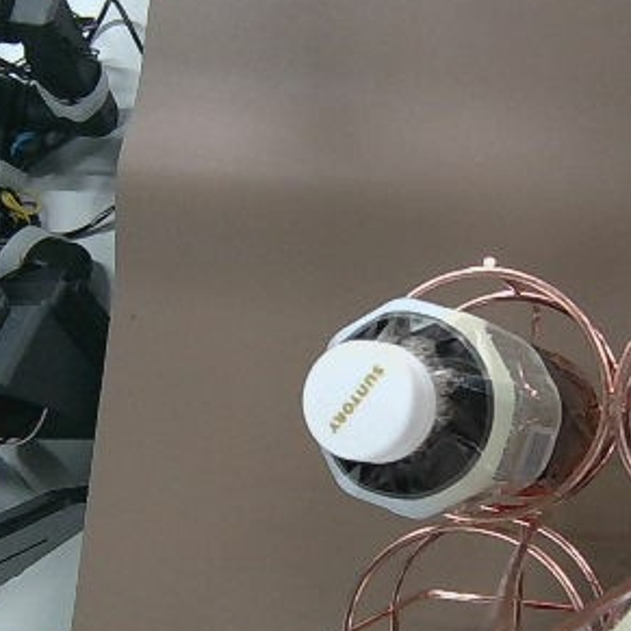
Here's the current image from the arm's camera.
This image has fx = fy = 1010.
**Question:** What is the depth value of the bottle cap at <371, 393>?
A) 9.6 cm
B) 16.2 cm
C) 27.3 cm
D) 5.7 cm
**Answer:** C)

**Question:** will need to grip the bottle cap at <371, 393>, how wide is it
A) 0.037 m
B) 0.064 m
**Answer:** A)

